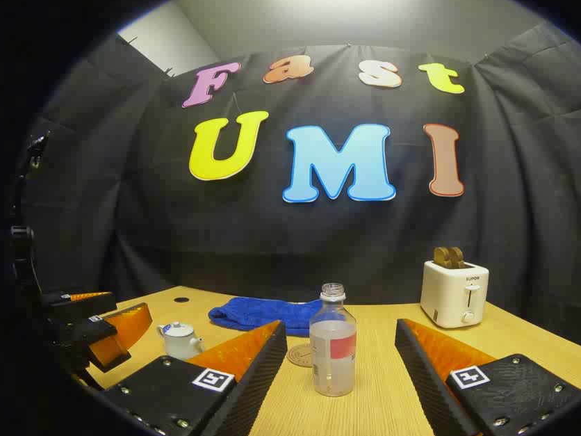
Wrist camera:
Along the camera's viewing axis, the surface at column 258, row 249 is 678 millimetres out.
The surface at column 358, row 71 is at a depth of 714 millimetres.
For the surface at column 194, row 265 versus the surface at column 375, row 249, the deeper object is the surface at column 194, row 265.
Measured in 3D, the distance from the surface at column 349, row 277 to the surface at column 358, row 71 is 927 millimetres.
